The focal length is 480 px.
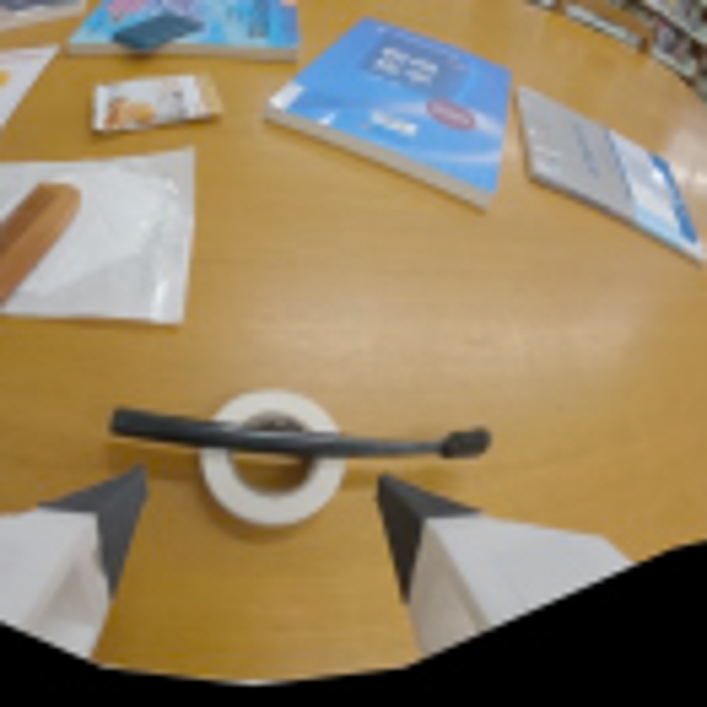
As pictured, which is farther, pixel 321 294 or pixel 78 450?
pixel 321 294

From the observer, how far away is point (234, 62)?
0.395 m

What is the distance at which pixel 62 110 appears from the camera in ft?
1.020

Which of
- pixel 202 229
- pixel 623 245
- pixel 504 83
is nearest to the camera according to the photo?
pixel 202 229

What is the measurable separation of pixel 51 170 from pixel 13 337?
0.146 metres

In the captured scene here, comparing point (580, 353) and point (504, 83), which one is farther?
point (504, 83)

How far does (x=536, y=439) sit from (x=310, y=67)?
380 millimetres

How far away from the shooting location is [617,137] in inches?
19.50

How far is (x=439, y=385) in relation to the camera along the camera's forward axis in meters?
0.269

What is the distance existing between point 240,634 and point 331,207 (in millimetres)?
270

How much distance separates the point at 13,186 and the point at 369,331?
0.898ft

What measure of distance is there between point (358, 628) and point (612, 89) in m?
0.833

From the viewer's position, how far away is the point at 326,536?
8.42 inches

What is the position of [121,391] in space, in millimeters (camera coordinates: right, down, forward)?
(-116, 23, 221)

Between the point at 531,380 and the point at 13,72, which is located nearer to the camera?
the point at 531,380

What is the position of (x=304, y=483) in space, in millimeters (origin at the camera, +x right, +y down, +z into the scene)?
(-20, 61, 215)

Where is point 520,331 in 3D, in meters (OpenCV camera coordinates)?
(0.113, -0.010, 0.303)

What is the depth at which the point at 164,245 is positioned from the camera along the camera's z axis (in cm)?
26.6

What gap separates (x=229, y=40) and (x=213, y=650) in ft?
1.679

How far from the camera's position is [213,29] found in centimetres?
40.4

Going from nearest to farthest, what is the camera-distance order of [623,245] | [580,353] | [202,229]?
[202,229] → [580,353] → [623,245]

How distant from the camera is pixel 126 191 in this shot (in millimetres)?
277

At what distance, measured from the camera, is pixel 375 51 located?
44.1 cm
